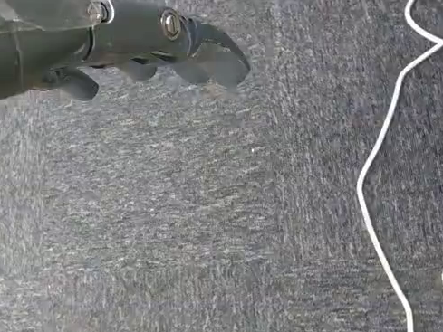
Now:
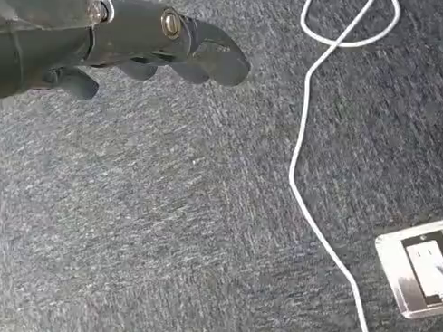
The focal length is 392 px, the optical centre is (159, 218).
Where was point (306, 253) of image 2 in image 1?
[361, 270]
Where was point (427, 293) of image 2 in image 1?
out of view
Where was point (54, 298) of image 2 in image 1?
[83, 264]
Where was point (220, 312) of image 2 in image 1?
[255, 312]
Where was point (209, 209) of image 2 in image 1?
[261, 203]
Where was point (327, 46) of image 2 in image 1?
[431, 44]
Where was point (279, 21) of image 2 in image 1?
[379, 6]
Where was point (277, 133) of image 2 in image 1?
[352, 134]
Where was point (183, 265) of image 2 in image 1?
[223, 257]
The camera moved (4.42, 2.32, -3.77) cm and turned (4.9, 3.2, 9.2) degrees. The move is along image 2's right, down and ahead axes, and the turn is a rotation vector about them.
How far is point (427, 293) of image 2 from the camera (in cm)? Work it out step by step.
Same point in image 1: out of view, so can't triangulate
Depth by eye ≈ 52.9 cm
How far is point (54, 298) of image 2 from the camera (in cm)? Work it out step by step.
Same point in image 1: (83, 264)
Lens distortion: small
Without the rotation = (83, 264) rotated by (-4.9, -3.2, -9.2) degrees = (70, 313)
Parallax in x = 70 − 54 = 16 px
Pixels from centre = 70 − 159 = -89 px
Depth = (focal length × move right − pixels from centre × move ahead) / parallax = (392 × 4.42 − (-89) × (-3.77)) / 16 = (1732.64 − 335.53) / 16 = 1397.11 / 16 = 87.3 cm
